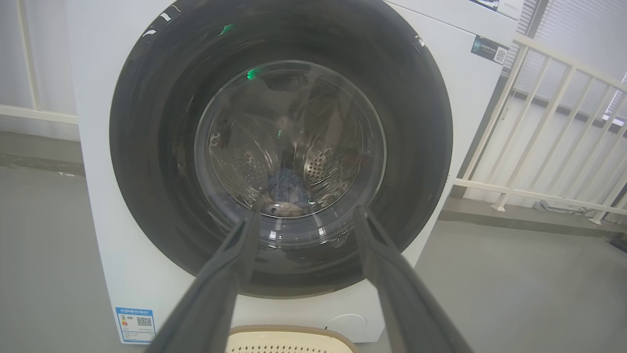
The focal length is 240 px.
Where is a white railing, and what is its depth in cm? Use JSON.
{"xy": [521, 184], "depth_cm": 152.7}
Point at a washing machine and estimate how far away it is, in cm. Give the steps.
Position in the image: (299, 106)
Opposite edges: (85, 171), (457, 171)
Size in the image = 457 - 85 = 372 px
Actual size ≈ 59.0 cm
Depth = focal length × actual size / size in the image = 240 × 59.0 / 372 = 38.1 cm
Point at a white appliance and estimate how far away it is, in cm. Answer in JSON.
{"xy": [149, 282], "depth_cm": 41.8}
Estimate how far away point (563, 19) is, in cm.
112.6
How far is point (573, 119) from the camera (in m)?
1.382
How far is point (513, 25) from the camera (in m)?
0.335
